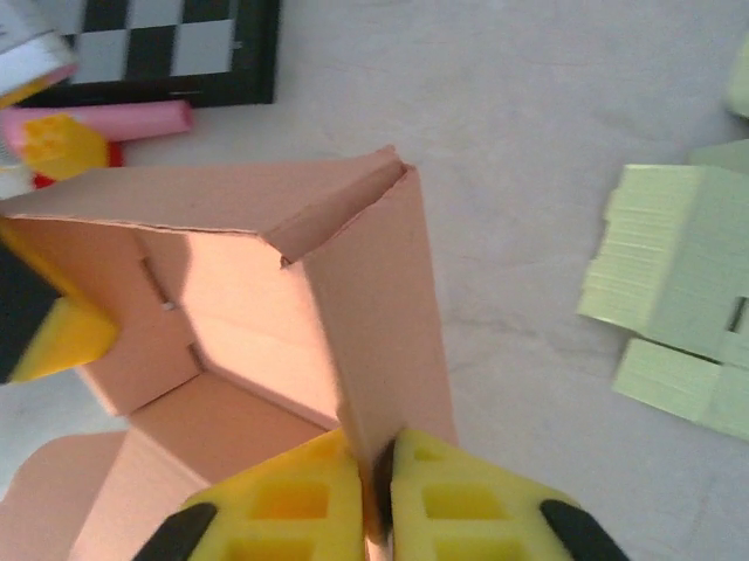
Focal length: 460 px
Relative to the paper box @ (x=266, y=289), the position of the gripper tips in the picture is lower.
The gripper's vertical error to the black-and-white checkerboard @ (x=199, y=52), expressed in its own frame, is 7.6 cm up.
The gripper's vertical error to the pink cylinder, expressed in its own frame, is 3.0 cm up.
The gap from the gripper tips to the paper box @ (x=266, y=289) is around 8.2 cm.
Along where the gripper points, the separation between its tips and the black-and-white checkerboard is 28.1 cm.
